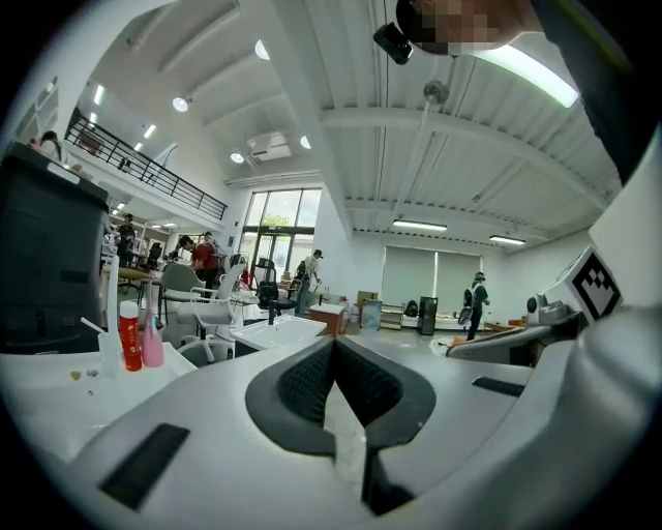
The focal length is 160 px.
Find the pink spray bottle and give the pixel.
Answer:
(153, 336)

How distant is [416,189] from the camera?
2.49 metres

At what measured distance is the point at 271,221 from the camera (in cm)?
584.8

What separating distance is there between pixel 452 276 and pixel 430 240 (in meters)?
1.39

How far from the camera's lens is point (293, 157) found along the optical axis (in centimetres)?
517.8

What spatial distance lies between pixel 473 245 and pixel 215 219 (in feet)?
31.83

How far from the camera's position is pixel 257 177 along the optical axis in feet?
17.59

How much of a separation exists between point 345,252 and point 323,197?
2171mm

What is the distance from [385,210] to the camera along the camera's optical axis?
10.020 feet

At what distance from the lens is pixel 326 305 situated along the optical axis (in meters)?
2.38

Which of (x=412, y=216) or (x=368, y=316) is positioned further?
(x=368, y=316)

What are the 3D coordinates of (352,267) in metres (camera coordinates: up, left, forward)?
(-0.185, -0.612, 4.809)

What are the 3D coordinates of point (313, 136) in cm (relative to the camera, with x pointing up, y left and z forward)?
(137.8, 20.3, 143.7)

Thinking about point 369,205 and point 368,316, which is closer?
point 369,205

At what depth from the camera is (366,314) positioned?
4.01m

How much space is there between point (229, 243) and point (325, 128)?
596.4cm

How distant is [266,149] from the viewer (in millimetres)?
4179

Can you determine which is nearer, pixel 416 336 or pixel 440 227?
pixel 440 227
